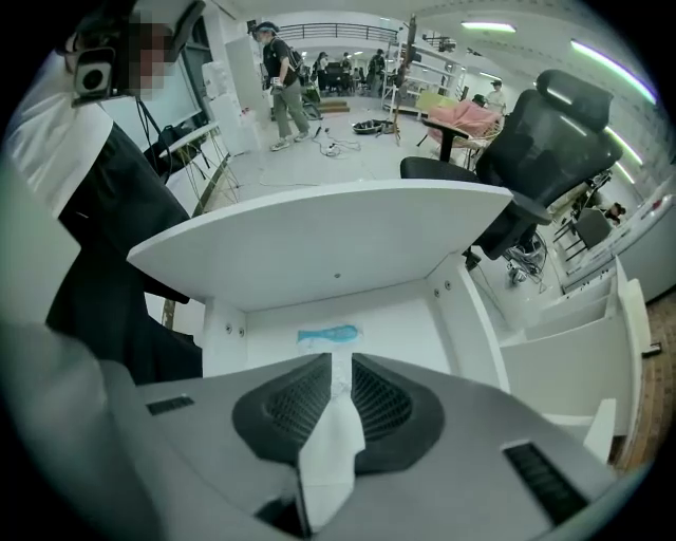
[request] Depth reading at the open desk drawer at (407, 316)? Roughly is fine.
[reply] ~24 centimetres
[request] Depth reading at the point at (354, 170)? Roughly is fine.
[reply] ~137 centimetres
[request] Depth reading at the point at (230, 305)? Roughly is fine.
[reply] ~20 centimetres
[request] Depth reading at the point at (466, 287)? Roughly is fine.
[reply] ~18 centimetres
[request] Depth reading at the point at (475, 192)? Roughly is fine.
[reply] ~11 centimetres
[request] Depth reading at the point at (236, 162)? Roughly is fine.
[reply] ~156 centimetres
